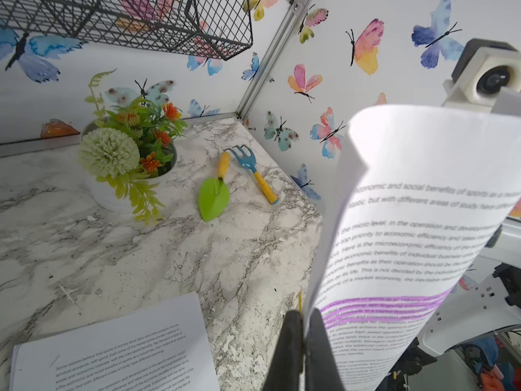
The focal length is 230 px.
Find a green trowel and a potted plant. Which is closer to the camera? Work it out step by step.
Green trowel: pixel (214, 190), depth ≈ 54.4 cm
Potted plant: pixel (127, 144), depth ≈ 31.2 cm
Comparison: 31.2 < 54.4
Answer: potted plant
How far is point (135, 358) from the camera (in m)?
0.32
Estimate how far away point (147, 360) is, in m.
0.33
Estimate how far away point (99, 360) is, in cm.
30.0
